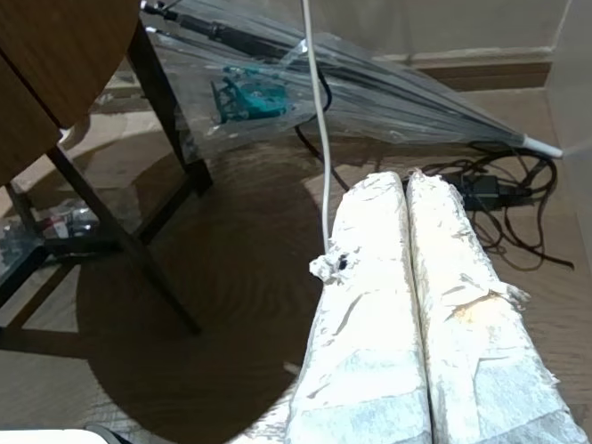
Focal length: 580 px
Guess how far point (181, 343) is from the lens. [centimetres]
Maybe 78.0 cm.
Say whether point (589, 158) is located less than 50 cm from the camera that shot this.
No
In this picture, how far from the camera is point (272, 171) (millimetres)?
Estimated at 916 mm.
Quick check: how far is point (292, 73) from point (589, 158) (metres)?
Roughly 0.403 m.
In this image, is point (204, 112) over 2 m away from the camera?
No
